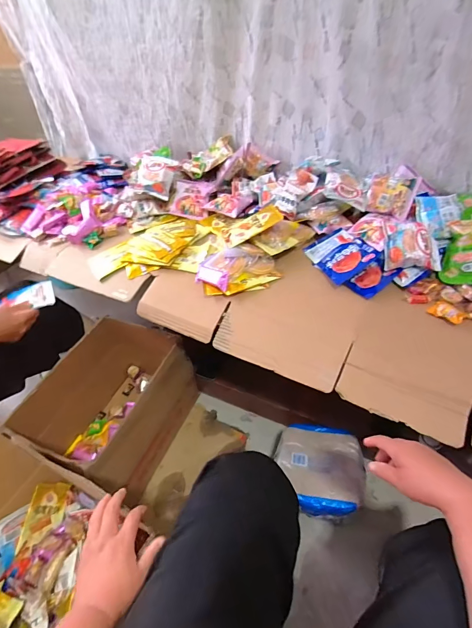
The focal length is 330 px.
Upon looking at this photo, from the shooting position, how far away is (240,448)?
40.04 inches

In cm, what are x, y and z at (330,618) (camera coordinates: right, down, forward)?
(20.6, 66.3, 72.7)

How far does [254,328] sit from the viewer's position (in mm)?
744

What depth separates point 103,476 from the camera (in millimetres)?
751

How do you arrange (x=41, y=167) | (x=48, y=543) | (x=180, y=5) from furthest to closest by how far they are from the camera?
(x=41, y=167)
(x=180, y=5)
(x=48, y=543)

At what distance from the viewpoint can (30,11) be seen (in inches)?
42.91

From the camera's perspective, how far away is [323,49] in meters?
0.81

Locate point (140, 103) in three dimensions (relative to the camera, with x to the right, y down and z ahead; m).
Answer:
(-0.316, -0.699, 1.108)

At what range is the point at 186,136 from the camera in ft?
3.69

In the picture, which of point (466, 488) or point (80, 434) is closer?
point (466, 488)

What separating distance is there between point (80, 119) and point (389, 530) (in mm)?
1717

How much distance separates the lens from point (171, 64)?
0.97 meters

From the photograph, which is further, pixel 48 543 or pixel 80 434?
pixel 80 434

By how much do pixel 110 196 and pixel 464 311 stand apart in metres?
1.07

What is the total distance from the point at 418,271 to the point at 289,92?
59.0cm

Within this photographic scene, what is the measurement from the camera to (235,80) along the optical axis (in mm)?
947

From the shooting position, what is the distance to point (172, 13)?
888 mm

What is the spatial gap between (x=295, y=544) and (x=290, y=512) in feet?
0.15

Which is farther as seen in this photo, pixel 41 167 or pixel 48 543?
pixel 41 167

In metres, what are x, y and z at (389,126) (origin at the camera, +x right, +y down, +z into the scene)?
(0.388, -0.475, 0.847)

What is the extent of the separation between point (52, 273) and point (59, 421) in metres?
0.42

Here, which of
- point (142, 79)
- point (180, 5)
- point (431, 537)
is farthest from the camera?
point (142, 79)

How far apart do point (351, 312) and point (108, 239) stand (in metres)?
0.73
